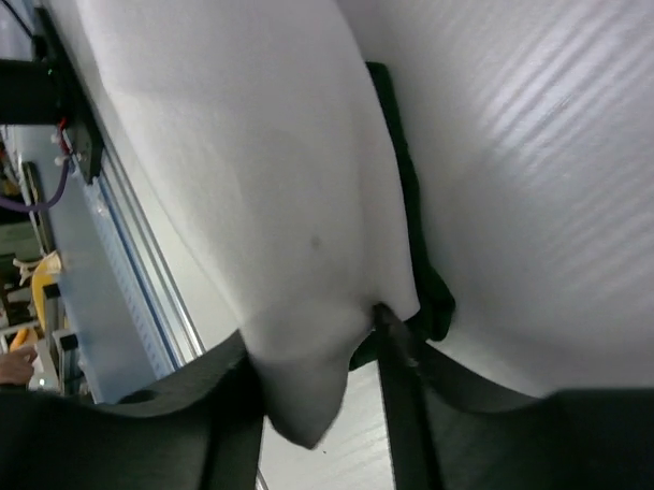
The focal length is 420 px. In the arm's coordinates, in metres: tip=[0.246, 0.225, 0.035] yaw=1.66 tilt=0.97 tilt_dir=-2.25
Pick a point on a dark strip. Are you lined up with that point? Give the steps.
Dark strip: at (411, 215)
Spot straight below the gripper: (373, 298)
Error right in the picture ~ 0.019 m
Error up in the picture ~ 0.035 m
Picture right, in the arm's axes = (cos(yaw), sin(yaw)) = (cos(1.66), sin(1.66)) = (-0.089, 0.996)
Picture up, in the arm's axes = (-sin(yaw), cos(yaw)) = (-0.996, -0.089)
Move = error right * picture right + error up * picture up = 0.019 * (-0.089, 0.996) + 0.035 * (-0.996, -0.089) = (-0.037, 0.016) m
Target = tip + move = (0.246, 0.225) + (-0.037, 0.016) = (0.209, 0.241) m
Distance to move = sqrt((-0.037)**2 + 0.016**2) = 0.040 m
Lined up (within 0.02 m)? 0.040 >= 0.02, so no
